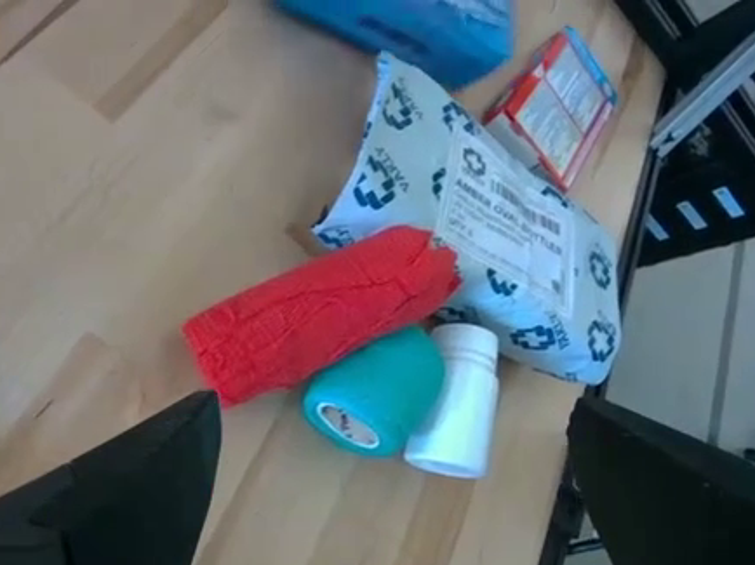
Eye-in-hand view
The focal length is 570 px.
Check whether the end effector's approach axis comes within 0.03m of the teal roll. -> no
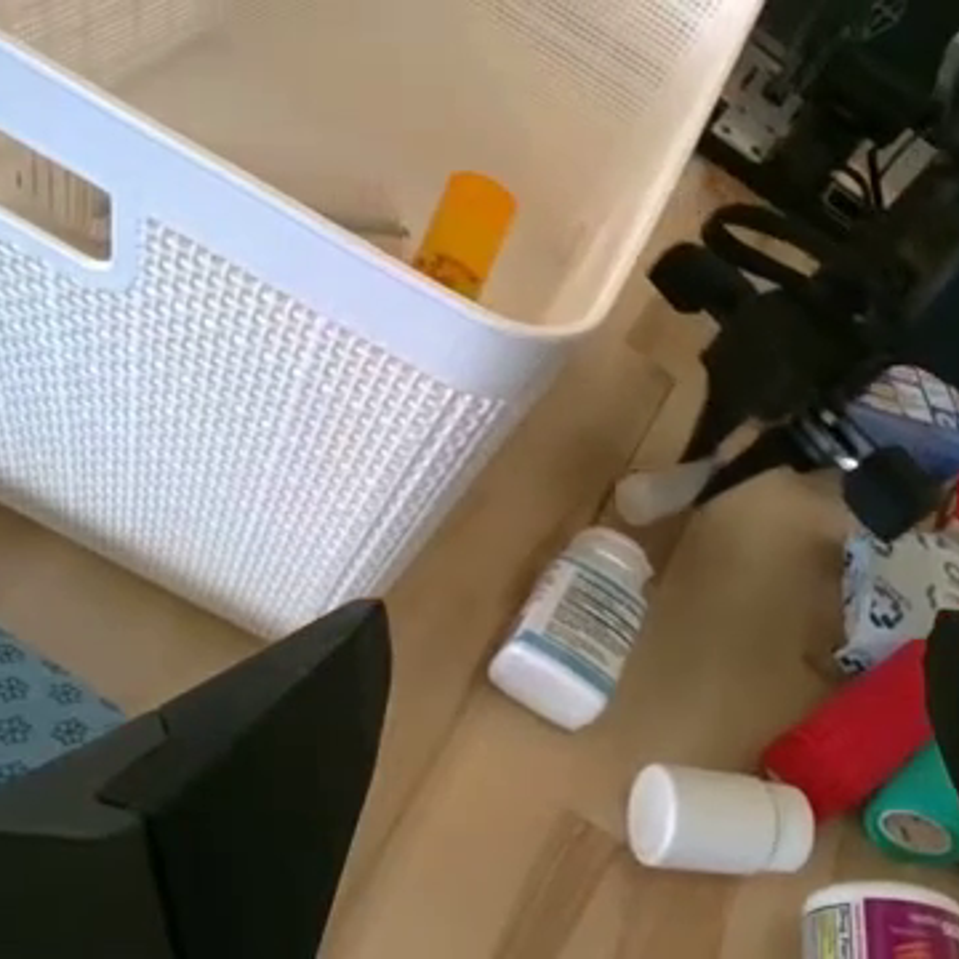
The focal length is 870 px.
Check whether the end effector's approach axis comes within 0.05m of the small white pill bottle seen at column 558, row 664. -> no
